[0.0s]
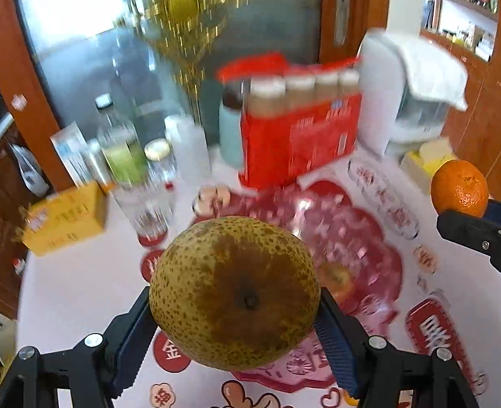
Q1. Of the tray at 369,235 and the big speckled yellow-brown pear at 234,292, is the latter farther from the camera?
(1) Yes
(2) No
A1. (2)

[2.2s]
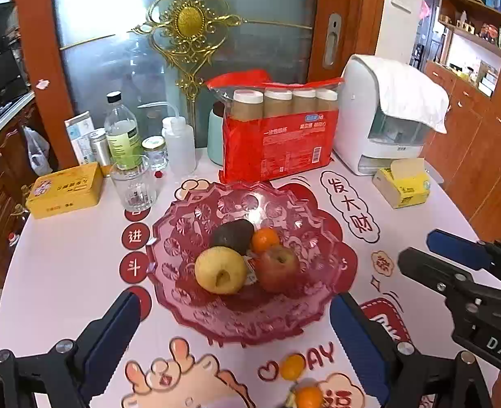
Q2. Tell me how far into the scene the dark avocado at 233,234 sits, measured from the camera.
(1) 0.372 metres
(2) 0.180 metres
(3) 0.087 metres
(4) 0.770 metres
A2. (1)

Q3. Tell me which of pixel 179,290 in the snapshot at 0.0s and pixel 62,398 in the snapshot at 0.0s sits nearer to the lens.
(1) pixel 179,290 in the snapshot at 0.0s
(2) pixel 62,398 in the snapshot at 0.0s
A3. (1)

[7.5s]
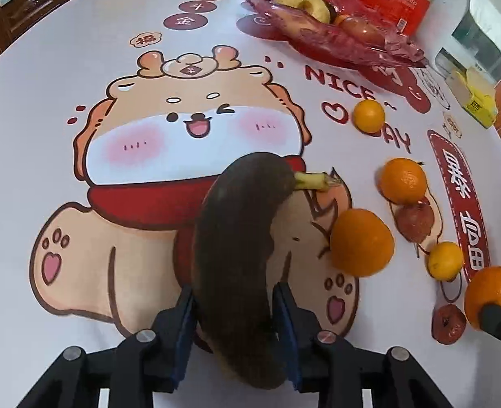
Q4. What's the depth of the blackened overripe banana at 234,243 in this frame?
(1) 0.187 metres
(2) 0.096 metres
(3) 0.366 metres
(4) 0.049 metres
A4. (2)

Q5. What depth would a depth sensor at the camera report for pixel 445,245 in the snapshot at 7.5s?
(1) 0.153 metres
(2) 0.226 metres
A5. (1)

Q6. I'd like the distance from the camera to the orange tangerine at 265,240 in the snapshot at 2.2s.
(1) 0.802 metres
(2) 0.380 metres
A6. (2)

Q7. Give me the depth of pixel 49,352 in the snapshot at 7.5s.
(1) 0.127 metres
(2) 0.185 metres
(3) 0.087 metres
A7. (3)

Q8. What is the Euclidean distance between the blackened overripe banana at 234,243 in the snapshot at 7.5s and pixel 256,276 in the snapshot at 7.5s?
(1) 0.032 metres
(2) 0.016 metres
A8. (2)

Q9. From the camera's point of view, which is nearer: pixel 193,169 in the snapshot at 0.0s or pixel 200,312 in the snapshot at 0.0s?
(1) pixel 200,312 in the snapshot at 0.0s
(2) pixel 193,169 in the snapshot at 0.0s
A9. (1)

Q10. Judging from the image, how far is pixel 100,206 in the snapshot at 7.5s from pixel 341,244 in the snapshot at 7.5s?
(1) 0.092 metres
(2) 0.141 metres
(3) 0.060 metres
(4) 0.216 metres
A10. (2)

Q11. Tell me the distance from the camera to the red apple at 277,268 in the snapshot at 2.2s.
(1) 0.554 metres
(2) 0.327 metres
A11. (2)

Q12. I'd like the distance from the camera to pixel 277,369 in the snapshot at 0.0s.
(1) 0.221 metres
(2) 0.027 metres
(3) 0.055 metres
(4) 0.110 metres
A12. (1)

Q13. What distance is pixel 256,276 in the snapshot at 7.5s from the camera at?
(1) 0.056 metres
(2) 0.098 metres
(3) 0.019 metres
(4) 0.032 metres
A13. (2)

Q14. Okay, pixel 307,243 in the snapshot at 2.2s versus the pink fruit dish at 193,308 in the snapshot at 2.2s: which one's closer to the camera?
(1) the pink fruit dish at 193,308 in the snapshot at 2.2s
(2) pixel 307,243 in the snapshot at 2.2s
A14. (1)

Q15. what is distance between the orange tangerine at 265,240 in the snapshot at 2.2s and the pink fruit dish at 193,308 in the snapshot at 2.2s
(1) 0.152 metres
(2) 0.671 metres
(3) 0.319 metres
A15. (1)

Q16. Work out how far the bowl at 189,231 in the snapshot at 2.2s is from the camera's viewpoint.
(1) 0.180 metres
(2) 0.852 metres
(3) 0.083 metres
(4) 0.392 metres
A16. (4)

